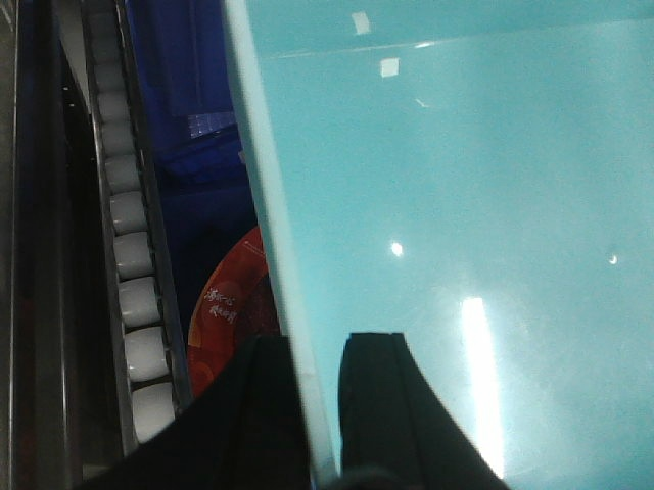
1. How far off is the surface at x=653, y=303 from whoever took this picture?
22.3 centimeters
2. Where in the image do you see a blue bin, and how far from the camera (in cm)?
x=460, y=204, 21.6 centimeters
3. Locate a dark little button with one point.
Not in frame
